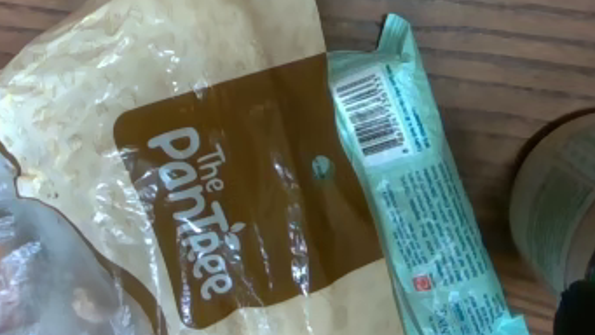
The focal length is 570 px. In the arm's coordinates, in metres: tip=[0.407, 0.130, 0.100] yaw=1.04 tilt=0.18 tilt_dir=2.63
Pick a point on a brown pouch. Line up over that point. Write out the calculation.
Brown pouch: pixel (205, 191)
Where the gripper would land: (288, 163)
Gap right in the picture ≈ -0.023 m
Gap up in the picture ≈ -0.006 m
Picture right, in the arm's axes = (cos(yaw), sin(yaw)) = (cos(1.04), sin(1.04)) = (0.506, 0.862)
Picture up, in the arm's axes = (-sin(yaw), cos(yaw)) = (-0.862, 0.506)
Move = gap right · picture right + gap up · picture up = -0.023 · (0.506, 0.862) + (-0.006) · (-0.862, 0.506) = (-0.006, -0.023) m
Goal = tip + move = (0.407, 0.130) + (-0.006, -0.023) = (0.401, 0.107) m
Length of the move = √((-0.006)² + (-0.023)²) = 0.024 m
Lined up to begin with (within 0.02 m)? 0.024 ≥ 0.02, so no
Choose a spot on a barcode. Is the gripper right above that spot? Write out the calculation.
Barcode: pixel (377, 112)
Where the gripper would land: (288, 163)
Gap right in the picture ≈ 0.027 m
Gap up in the picture ≈ 0.012 m
Picture right, in the arm's axes = (cos(yaw), sin(yaw)) = (cos(1.04), sin(1.04)) = (0.506, 0.862)
Picture up, in the arm's axes = (-sin(yaw), cos(yaw)) = (-0.862, 0.506)
Move = gap right · picture right + gap up · picture up = 0.027 · (0.506, 0.862) + 0.012 · (-0.862, 0.506) = (0.003, 0.029) m
Goal = tip + move = (0.407, 0.130) + (0.003, 0.029) = (0.410, 0.159) m
Length of the move = √(0.003² + 0.029²) = 0.029 m
Lined up (within 0.02 m)? 0.029 ≥ 0.02, so no
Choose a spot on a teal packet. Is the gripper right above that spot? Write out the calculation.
Teal packet: pixel (433, 245)
Where the gripper would land: (288, 163)
Gap right in the picture ≈ 0.046 m
Gap up in the picture ≈ -0.031 m
Picture right, in the arm's axes = (cos(yaw), sin(yaw)) = (cos(1.04), sin(1.04)) = (0.506, 0.862)
Picture up, in the arm's axes = (-sin(yaw), cos(yaw)) = (-0.862, 0.506)
Move = gap right · picture right + gap up · picture up = 0.046 · (0.506, 0.862) + (-0.031) · (-0.862, 0.506) = (0.050, 0.024) m
Goal = tip + move = (0.407, 0.130) + (0.050, 0.024) = (0.457, 0.154) m
Length of the move = √(0.050² + 0.024²) = 0.055 m
Lined up (within 0.02 m)? 0.055 ≥ 0.02, so no
